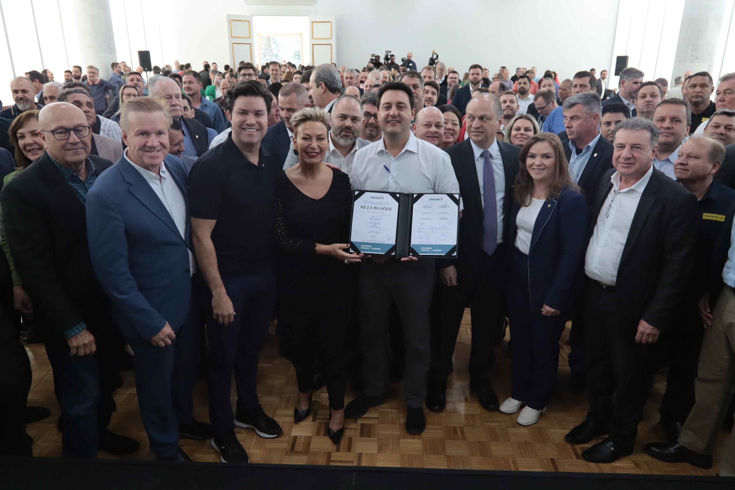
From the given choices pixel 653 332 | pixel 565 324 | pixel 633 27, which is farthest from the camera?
pixel 633 27

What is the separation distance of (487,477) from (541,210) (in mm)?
1574

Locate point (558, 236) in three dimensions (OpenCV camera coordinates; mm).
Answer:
(1021, -45, 2484)

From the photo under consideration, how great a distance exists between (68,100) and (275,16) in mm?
17022

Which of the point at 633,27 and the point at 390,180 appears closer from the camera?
the point at 390,180

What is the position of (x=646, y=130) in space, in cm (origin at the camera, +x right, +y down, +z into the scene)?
(134, -55, 224)

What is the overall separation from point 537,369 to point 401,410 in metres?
0.86

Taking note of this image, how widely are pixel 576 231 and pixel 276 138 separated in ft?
6.99

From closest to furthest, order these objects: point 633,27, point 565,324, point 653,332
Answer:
point 653,332 < point 565,324 < point 633,27

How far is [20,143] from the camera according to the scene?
257 centimetres

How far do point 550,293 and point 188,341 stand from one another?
6.20 feet

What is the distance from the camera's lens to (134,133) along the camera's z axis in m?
1.91

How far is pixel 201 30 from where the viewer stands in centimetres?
1914

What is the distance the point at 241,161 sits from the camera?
2198 mm

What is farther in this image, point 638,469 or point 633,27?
point 633,27

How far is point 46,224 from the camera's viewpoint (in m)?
1.88

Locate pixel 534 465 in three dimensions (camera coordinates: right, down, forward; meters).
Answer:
(0.87, 1.15, 2.43)

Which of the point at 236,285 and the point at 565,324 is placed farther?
the point at 565,324

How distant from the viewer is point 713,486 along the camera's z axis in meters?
1.22

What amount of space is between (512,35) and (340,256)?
18.7m

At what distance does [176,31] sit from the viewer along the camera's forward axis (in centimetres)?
1933

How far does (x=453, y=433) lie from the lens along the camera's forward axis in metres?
2.68

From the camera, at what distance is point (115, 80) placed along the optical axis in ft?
33.9
